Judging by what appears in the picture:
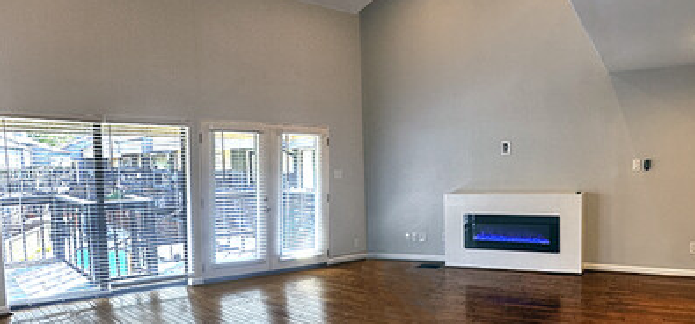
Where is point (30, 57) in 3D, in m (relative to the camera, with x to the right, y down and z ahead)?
(-2.96, -1.01, 4.78)

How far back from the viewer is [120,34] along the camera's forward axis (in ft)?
16.9

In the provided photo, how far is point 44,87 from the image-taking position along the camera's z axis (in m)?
4.83

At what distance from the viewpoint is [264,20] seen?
19.1 ft

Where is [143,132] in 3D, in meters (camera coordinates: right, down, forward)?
(-2.18, -0.32, 5.26)

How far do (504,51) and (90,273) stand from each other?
17.8 ft

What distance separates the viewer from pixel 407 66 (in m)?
6.16

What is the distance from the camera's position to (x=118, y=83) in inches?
202

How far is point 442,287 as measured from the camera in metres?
4.58

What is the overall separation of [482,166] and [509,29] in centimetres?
186

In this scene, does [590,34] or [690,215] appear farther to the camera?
[690,215]

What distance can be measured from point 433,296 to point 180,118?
3556 millimetres

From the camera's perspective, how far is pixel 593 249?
466 cm

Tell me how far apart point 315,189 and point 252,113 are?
134 centimetres

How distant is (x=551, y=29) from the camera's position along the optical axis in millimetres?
4860

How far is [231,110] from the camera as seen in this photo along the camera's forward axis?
5.65 meters

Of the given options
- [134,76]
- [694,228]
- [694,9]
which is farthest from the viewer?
[134,76]

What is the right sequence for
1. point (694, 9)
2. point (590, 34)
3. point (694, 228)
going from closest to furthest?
point (694, 9) < point (590, 34) < point (694, 228)

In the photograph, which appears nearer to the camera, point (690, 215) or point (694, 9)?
point (694, 9)

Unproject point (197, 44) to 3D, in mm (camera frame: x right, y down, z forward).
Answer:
(-1693, -1398, 5484)

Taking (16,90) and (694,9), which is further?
(16,90)

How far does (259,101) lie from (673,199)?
5.22 metres

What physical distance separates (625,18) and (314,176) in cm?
438
